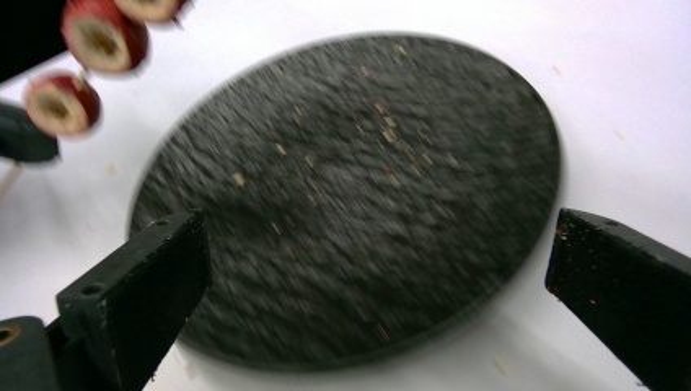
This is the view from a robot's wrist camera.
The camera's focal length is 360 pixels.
Measure how far pixel <352, 250> and pixel <647, 101> are from each other. (in cm) Leave out the unit.
Answer:
16.5
Measure how far pixel <321, 95> and pixel <230, 36> are from each other. (in cm) Leave out the unit.
Answer:
17.7
Measure how far pixel <585, 254> and pixel <152, 152> are from each other. (in cm) Leave out the unit.
Answer:
25.8
